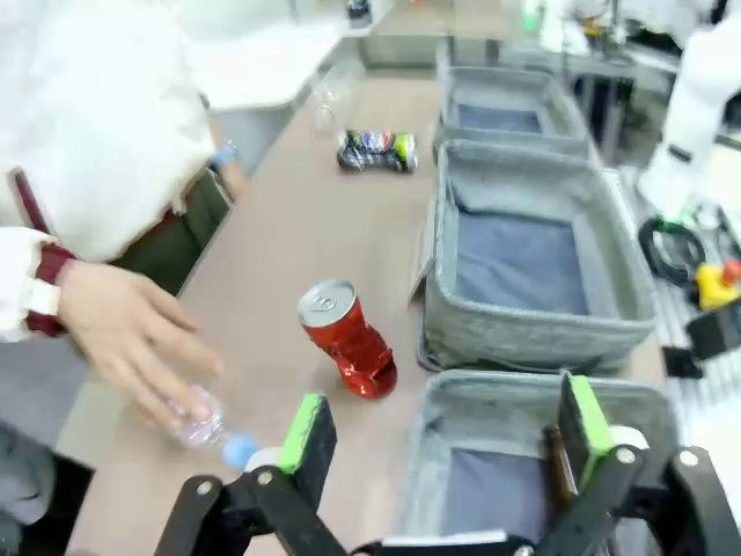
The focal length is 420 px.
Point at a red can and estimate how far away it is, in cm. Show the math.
Position in the image: (347, 338)
Endpoints: (327, 354), (372, 328)
Size in the image = √((372 - 327)² + (354 - 328)²) = 52 px
Physical size ≈ 4.4 cm
Depth = focal length · physical size / size in the image = 420 · 4.4 / 52 = 35.5 cm
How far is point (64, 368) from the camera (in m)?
1.517
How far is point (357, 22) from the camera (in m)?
1.578
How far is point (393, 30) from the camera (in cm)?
152.2
